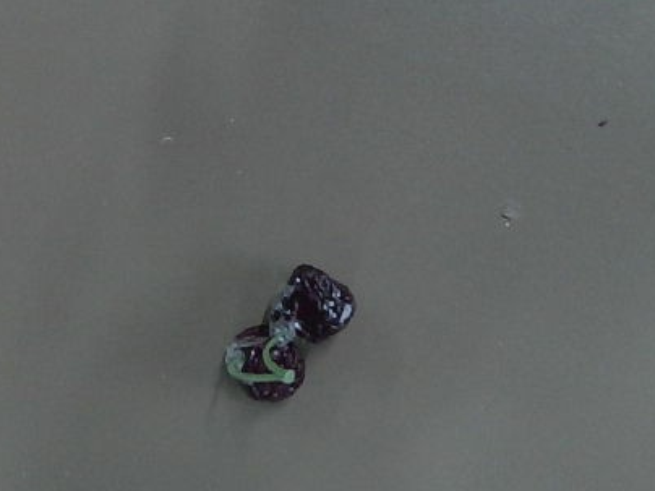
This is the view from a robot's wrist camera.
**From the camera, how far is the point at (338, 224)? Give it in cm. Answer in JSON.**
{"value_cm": 26.7}

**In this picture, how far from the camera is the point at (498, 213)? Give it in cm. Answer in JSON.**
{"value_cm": 26.3}

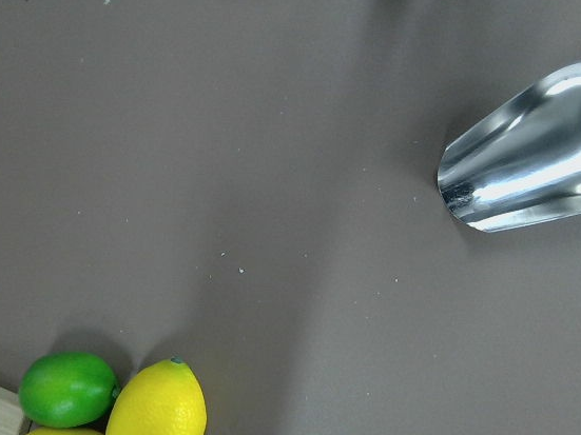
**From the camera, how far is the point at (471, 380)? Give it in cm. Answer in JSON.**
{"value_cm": 36.0}

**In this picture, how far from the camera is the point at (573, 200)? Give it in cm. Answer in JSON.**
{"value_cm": 33.7}

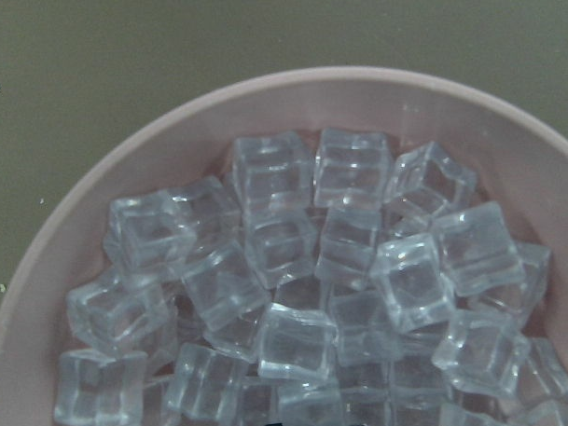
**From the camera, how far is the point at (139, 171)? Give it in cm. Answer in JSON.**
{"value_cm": 12.8}

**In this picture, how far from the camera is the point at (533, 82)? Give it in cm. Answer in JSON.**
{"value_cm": 21.6}

